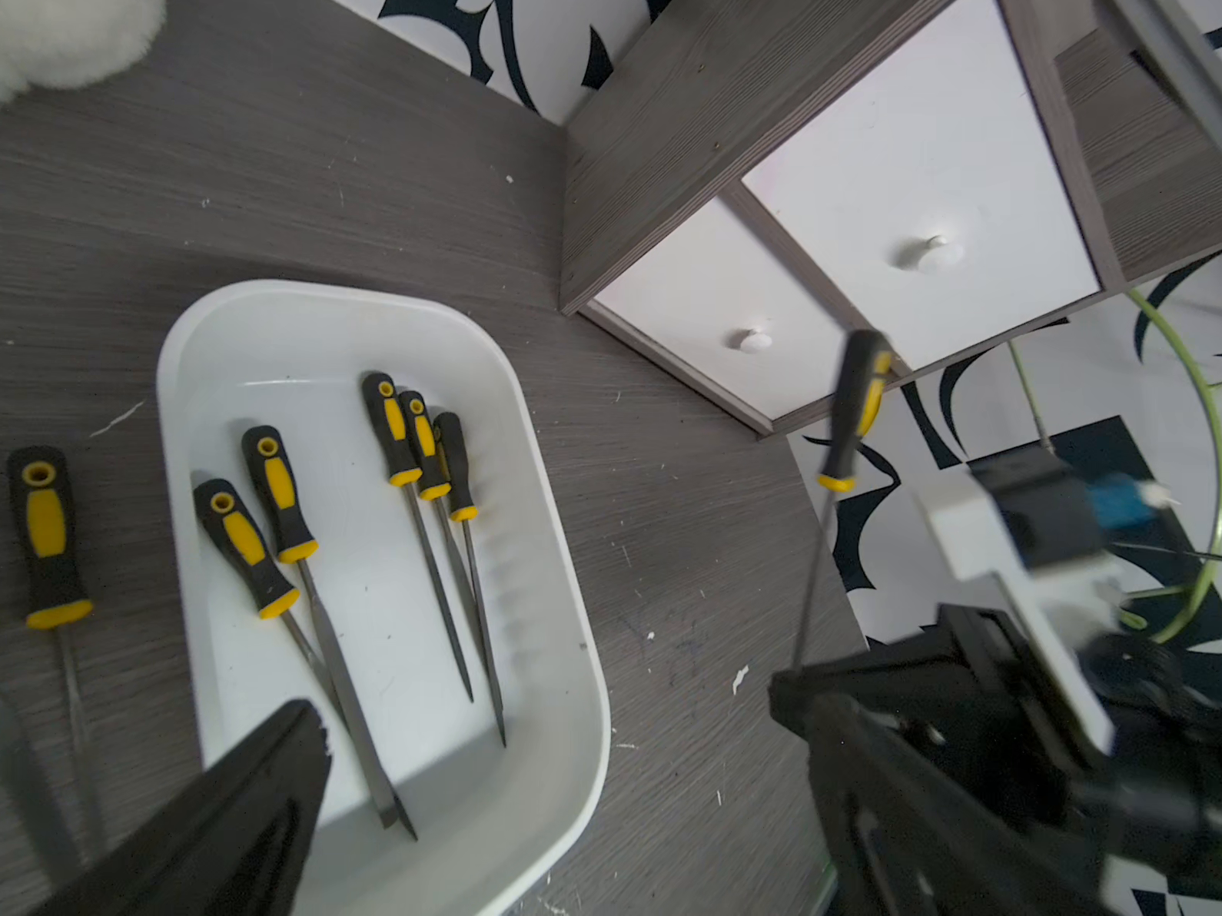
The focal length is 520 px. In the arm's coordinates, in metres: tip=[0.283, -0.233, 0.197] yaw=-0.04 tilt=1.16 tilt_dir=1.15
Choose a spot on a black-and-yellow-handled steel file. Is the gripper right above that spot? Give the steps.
Black-and-yellow-handled steel file: at (44, 510)
Going straight down, the gripper lands at: (273, 756)
Offset right in the image ~ -0.100 m
Offset up in the image ~ 0.070 m
Image right, in the arm's axes = (cos(yaw), sin(yaw)) = (cos(-0.04), sin(-0.04)) = (0.999, -0.040)
Image up, in the arm's axes = (-sin(yaw), cos(yaw)) = (0.040, 0.999)
Move = offset right * image right + offset up * image up = -0.100 * (0.999, -0.040) + 0.070 * (0.040, 0.999) = (-0.097, 0.074) m
New position = tip + move = (0.283, -0.233) + (-0.097, 0.074) = (0.186, -0.159) m
Distance to move = sqrt((-0.097)**2 + 0.074**2) = 0.122 m
Lined up (within 0.02 m)? 0.122 >= 0.02, so no
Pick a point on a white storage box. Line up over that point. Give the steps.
White storage box: at (269, 353)
Going straight down, the gripper lands at: (273, 756)
Offset right in the image ~ -0.051 m
Offset up in the image ~ 0.154 m
Image right, in the arm's axes = (cos(yaw), sin(yaw)) = (cos(-0.04), sin(-0.04)) = (0.999, -0.040)
Image up, in the arm's axes = (-sin(yaw), cos(yaw)) = (0.040, 0.999)
Move = offset right * image right + offset up * image up = -0.051 * (0.999, -0.040) + 0.154 * (0.040, 0.999) = (-0.045, 0.156) m
New position = tip + move = (0.283, -0.233) + (-0.045, 0.156) = (0.238, -0.077) m
Distance to move = sqrt((-0.045)**2 + 0.156**2) = 0.162 m
Lined up already (within 0.02 m)? 0.162 >= 0.02, so no
